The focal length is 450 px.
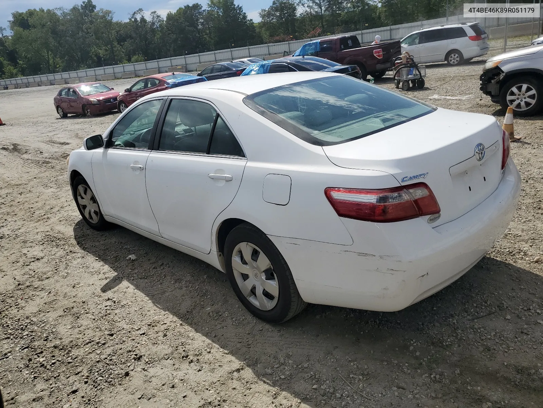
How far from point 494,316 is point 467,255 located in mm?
655

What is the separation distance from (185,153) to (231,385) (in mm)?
1810

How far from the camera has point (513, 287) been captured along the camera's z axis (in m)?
3.28

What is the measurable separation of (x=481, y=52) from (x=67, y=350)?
2021 centimetres

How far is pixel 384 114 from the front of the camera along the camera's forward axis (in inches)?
128

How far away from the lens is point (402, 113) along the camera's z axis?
10.8 feet

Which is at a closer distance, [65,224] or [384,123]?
[384,123]

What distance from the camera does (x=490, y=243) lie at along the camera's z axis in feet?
9.46

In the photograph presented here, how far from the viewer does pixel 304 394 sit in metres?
2.58

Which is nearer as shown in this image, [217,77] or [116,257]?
[116,257]

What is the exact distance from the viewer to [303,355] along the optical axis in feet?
9.49

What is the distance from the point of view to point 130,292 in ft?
13.1

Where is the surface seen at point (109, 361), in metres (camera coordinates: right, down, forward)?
(-1.13, 1.09, 3.10)

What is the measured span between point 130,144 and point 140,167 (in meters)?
0.45

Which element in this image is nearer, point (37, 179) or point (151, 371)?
point (151, 371)

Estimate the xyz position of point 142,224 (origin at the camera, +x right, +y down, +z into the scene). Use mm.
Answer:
(-1222, 198, 4230)

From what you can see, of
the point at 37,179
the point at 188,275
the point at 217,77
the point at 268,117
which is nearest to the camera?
the point at 268,117

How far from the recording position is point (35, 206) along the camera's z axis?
694 centimetres

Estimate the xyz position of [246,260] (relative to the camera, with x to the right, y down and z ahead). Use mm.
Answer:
(-179, 403, 3162)

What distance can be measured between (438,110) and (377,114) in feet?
1.91

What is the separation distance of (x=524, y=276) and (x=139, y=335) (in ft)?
9.69

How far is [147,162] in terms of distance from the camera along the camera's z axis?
3926 mm

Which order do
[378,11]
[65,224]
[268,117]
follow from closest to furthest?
[268,117] → [65,224] → [378,11]
